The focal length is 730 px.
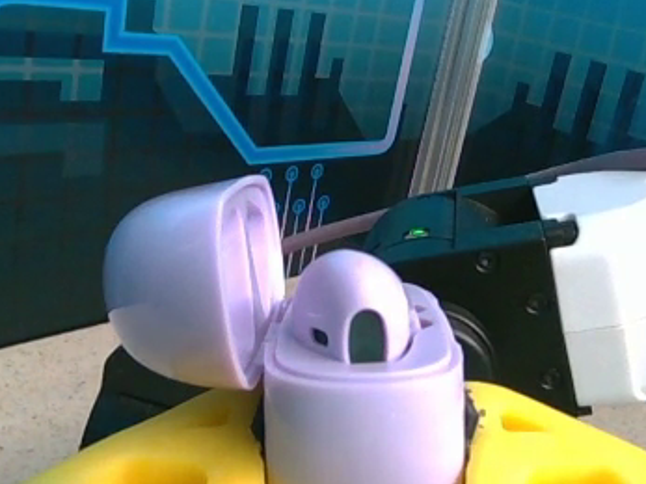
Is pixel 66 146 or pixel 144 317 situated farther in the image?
pixel 66 146

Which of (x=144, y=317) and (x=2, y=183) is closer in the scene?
(x=144, y=317)

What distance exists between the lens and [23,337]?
625 mm

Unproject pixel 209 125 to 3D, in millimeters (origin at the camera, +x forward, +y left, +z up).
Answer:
(671, 105, 109)

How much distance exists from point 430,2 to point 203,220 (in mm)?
793

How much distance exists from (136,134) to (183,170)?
0.06m

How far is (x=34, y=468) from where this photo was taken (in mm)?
497

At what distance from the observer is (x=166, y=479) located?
79 mm

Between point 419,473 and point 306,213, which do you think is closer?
point 419,473

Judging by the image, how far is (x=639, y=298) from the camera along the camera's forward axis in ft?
0.61

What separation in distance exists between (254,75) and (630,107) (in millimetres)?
394

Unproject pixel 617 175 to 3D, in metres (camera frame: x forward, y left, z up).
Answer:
(0.230, -0.095, 0.021)

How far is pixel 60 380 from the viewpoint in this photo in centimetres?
58.8

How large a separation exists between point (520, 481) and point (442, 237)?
0.438 ft

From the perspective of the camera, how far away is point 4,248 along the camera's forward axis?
583mm

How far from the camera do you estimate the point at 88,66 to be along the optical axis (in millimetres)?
568

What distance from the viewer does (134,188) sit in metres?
0.64
